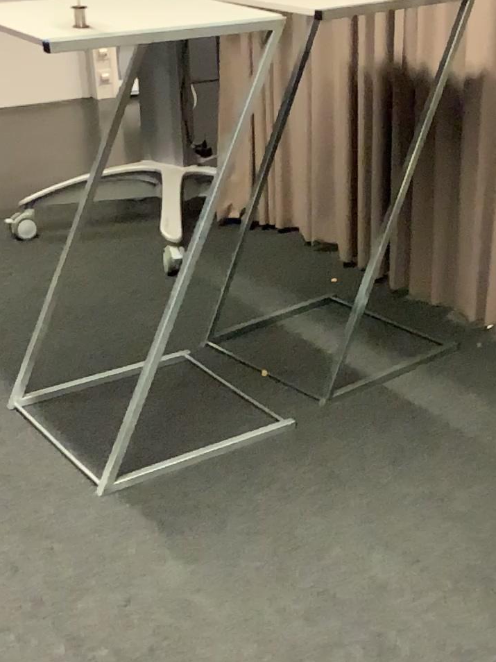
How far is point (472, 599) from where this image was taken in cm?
232

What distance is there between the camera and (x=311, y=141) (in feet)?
13.7

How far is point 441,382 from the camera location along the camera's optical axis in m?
3.29

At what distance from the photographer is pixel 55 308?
3.84m

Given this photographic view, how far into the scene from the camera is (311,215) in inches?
169

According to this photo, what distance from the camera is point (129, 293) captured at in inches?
156

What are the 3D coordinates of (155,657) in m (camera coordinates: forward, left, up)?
(2.20, 0.18, -0.65)

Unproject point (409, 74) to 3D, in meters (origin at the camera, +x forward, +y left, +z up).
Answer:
(3.70, -0.54, 0.86)

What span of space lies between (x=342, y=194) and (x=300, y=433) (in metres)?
1.38

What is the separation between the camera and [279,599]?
236 centimetres

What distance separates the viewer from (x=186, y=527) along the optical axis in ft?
8.60

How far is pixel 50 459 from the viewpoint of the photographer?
115 inches

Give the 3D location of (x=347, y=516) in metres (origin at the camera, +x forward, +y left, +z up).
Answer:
(2.64, -0.24, -0.45)
